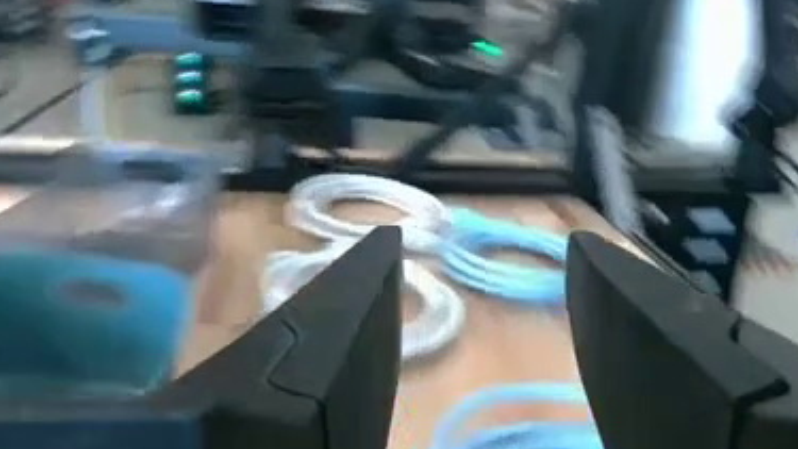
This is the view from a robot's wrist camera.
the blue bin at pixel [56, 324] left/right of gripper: left
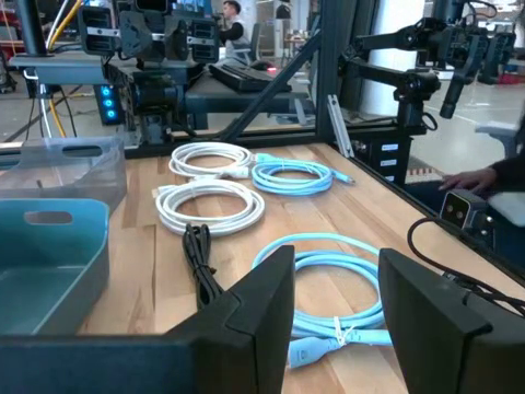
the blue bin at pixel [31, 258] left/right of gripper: left
